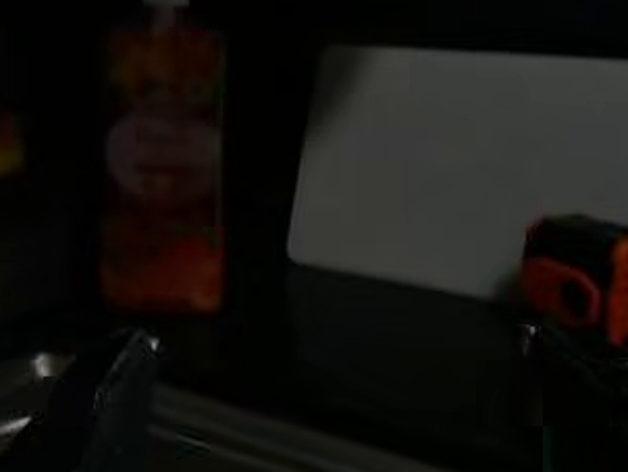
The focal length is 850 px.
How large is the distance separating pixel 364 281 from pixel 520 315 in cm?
13.0

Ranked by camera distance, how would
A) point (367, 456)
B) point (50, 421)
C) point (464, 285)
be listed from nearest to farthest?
point (50, 421) < point (367, 456) < point (464, 285)

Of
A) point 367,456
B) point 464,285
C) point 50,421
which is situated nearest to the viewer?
point 50,421

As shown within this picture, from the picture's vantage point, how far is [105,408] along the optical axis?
8.6 centimetres

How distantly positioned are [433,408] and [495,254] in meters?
0.190

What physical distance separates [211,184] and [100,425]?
1.759 feet

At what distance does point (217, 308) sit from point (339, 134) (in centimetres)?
19.5

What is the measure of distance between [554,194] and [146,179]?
30.8 centimetres

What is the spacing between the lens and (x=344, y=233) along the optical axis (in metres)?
0.731

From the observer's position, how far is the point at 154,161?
1.964 feet

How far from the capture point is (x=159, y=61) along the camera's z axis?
583 millimetres

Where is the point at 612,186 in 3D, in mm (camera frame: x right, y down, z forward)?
(221, -38, 642)

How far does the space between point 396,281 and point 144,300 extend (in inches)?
8.38

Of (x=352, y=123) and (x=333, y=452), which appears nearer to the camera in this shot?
(x=333, y=452)

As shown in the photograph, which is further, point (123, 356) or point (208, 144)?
point (208, 144)

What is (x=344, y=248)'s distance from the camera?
0.730m

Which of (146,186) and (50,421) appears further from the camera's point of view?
(146,186)

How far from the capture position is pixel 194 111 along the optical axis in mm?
595

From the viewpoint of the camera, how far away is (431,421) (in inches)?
20.08

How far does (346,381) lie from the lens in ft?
1.828

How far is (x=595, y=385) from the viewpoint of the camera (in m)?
0.093

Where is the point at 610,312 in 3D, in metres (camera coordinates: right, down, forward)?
(0.187, 0.048, 0.551)

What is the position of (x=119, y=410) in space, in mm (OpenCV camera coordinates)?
(-20, 18, 89)
